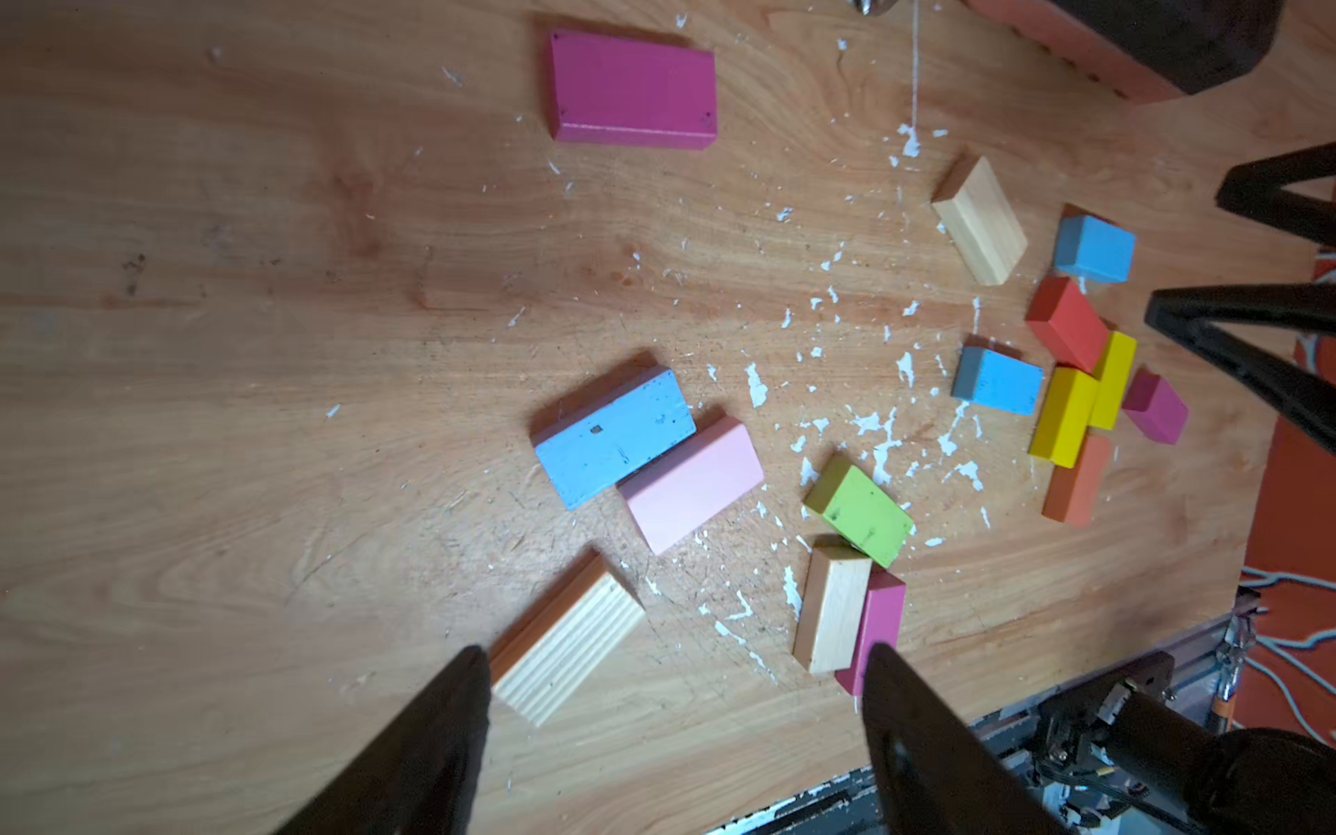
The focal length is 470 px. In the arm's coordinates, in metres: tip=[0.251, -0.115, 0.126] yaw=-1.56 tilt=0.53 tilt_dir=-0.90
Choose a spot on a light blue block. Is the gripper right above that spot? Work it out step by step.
Light blue block: at (609, 439)
Where the gripper would land: (574, 509)
Error right in the picture ≈ 0.015 m
Error up in the picture ≈ 0.024 m
Picture right, in the arm's axes = (cos(yaw), sin(yaw)) = (cos(-1.56), sin(-1.56)) = (0.011, -1.000)
Picture up, in the arm's axes = (-sin(yaw), cos(yaw)) = (1.000, 0.011)
Move = error right × picture right + error up × picture up = 0.015 × (0.011, -1.000) + 0.024 × (1.000, 0.011) = (0.024, -0.015) m
Goal = tip + move = (0.251, -0.115) + (0.024, -0.015) = (0.275, -0.130) m
Length of the move = √(0.024² + (-0.015)²) = 0.028 m
Lined up (within 0.02 m)? 0.028 ≥ 0.02, so no
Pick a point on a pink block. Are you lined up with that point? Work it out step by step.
Pink block: at (707, 471)
Where the gripper would land: (574, 509)
Error right in the picture ≈ 0.057 m
Error up in the picture ≈ 0.007 m
Picture right, in the arm's axes = (cos(yaw), sin(yaw)) = (cos(-1.56), sin(-1.56)) = (0.011, -1.000)
Picture up, in the arm's axes = (-sin(yaw), cos(yaw)) = (1.000, 0.011)
Move = error right × picture right + error up × picture up = 0.057 × (0.011, -1.000) + 0.007 × (1.000, 0.011) = (0.008, -0.057) m
Goal = tip + move = (0.251, -0.115) + (0.008, -0.057) = (0.259, -0.172) m
Length of the move = √(0.008² + (-0.057)²) = 0.058 m
Lined up (within 0.02 m)? 0.058 ≥ 0.02, so no
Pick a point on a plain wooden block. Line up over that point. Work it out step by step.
Plain wooden block: at (971, 204)
Where the gripper would land: (574, 509)
Error right in the picture ≈ 0.205 m
Error up in the picture ≈ 0.121 m
Picture right, in the arm's axes = (cos(yaw), sin(yaw)) = (cos(-1.56), sin(-1.56)) = (0.011, -1.000)
Picture up, in the arm's axes = (-sin(yaw), cos(yaw)) = (1.000, 0.011)
Move = error right × picture right + error up × picture up = 0.205 × (0.011, -1.000) + 0.121 × (1.000, 0.011) = (0.123, -0.204) m
Goal = tip + move = (0.251, -0.115) + (0.123, -0.204) = (0.374, -0.319) m
Length of the move = √(0.123² + (-0.204)²) = 0.238 m
Already lined up (within 0.02 m)? 0.238 ≥ 0.02, so no
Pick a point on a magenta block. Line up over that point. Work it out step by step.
Magenta block: at (633, 91)
Where the gripper would land: (574, 509)
Error right in the picture ≈ 0.025 m
Error up in the picture ≈ 0.140 m
Picture right, in the arm's axes = (cos(yaw), sin(yaw)) = (cos(-1.56), sin(-1.56)) = (0.011, -1.000)
Picture up, in the arm's axes = (-sin(yaw), cos(yaw)) = (1.000, 0.011)
Move = error right × picture right + error up × picture up = 0.025 × (0.011, -1.000) + 0.140 × (1.000, 0.011) = (0.140, -0.023) m
Goal = tip + move = (0.251, -0.115) + (0.140, -0.023) = (0.391, -0.138) m
Length of the move = √(0.140² + (-0.023)²) = 0.142 m
Already lined up (within 0.02 m)? 0.142 ≥ 0.02, so no
